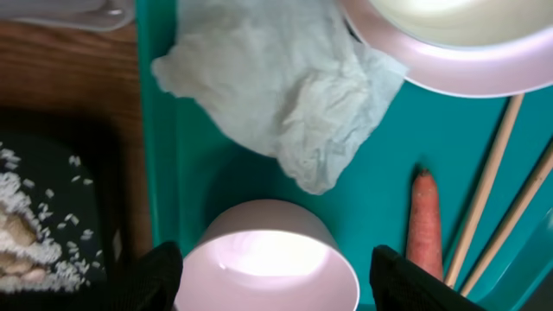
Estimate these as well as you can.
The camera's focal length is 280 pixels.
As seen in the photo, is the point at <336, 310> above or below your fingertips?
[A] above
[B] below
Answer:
B
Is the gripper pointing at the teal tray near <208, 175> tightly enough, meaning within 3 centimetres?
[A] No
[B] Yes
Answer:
A
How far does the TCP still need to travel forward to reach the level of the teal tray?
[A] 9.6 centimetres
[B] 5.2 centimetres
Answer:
A
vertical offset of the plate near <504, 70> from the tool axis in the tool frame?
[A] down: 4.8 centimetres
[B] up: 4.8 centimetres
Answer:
B
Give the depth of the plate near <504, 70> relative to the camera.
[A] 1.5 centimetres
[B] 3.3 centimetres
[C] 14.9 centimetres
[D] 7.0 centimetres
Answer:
C
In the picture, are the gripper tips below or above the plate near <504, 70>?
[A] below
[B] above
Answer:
A
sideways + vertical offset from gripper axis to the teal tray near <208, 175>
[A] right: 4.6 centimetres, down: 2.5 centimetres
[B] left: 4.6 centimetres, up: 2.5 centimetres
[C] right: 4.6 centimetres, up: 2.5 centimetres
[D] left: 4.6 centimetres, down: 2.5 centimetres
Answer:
D
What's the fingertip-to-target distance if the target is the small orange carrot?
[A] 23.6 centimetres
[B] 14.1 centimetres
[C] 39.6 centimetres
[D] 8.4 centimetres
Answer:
B
